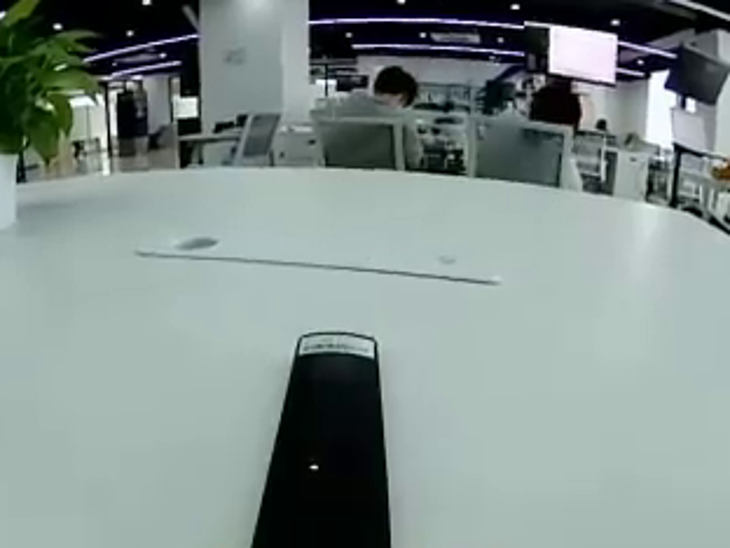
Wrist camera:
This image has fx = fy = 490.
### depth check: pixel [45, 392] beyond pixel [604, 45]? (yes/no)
No.

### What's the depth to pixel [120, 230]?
48.0 centimeters.

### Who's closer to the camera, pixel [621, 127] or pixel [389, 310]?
Pixel [389, 310].

